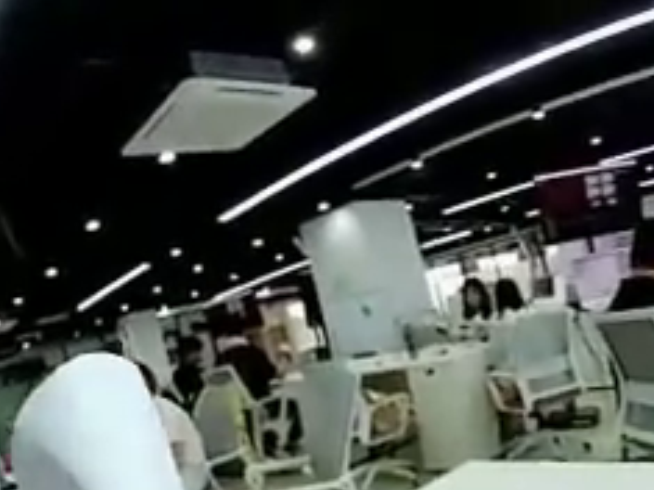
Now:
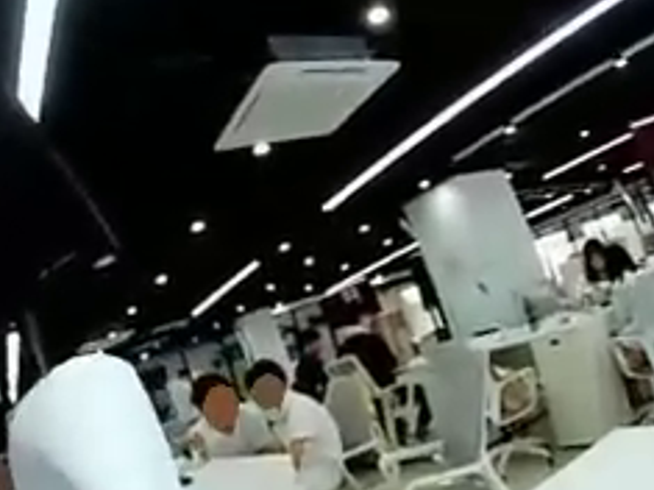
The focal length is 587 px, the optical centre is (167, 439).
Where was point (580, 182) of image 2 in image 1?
[480, 220]
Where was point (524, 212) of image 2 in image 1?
[420, 243]
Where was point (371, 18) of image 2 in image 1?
[297, 46]
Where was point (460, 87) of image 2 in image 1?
[373, 120]
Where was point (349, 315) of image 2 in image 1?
[231, 326]
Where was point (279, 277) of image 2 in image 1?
[167, 280]
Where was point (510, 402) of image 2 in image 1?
[381, 424]
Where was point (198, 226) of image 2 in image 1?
[94, 225]
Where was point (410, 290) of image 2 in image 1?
[295, 306]
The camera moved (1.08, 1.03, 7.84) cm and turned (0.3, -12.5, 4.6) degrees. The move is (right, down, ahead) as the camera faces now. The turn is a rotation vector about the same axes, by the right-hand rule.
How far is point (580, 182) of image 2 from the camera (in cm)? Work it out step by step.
In image 1: (480, 220)
Lens distortion: too large to triangulate
Estimated depth ≈ 467.3 cm
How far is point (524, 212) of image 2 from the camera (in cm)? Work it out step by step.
In image 1: (420, 243)
Lens distortion: too large to triangulate
Estimated depth ≈ 510.5 cm
